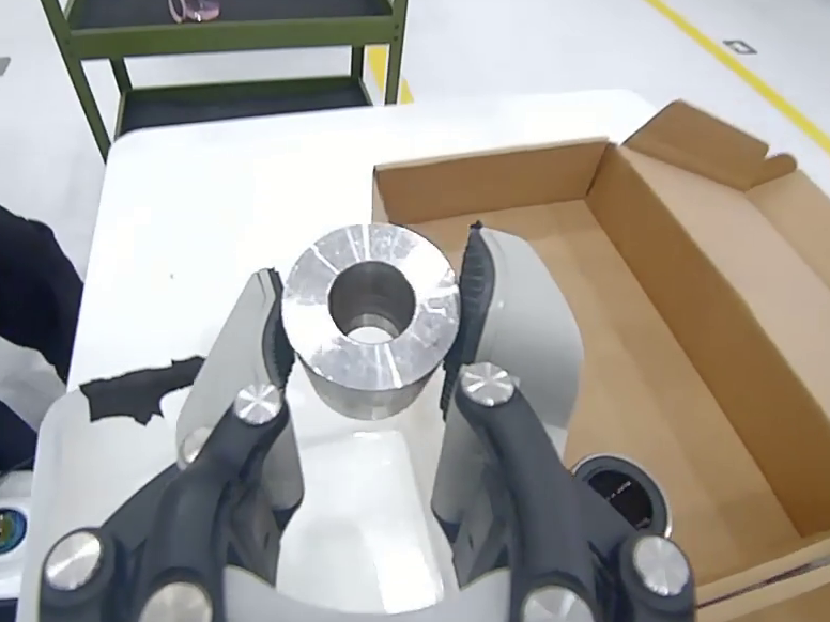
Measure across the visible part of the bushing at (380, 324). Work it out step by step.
Physical size ≈ 3.9 cm
Edge pixels: (297, 259), (438, 369)
Size in pixels = sqrt((438 - 297)^2 + (369 - 259)^2) = 179 px
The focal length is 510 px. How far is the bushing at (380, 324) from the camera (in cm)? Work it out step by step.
Distance from the camera = focal length * physical size / size in pixels = 510 * 3.9 / 179 = 11.1 cm
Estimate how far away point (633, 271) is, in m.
0.419
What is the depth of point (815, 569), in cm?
22.5
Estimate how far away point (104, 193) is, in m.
0.462
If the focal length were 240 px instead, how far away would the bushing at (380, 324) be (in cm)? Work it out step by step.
Distance from the camera = focal length * physical size / size in pixels = 240 * 3.9 / 179 = 5.2 cm
